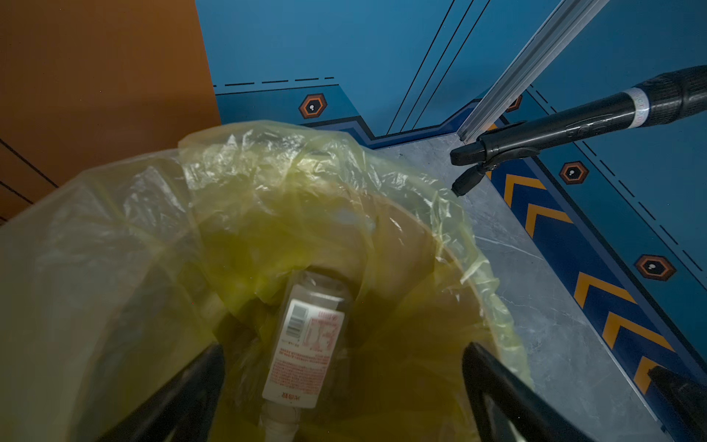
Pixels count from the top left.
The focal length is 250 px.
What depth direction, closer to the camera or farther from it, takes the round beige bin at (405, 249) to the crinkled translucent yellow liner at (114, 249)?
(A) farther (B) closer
B
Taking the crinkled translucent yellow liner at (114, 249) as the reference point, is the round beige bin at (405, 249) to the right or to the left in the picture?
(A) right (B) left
A
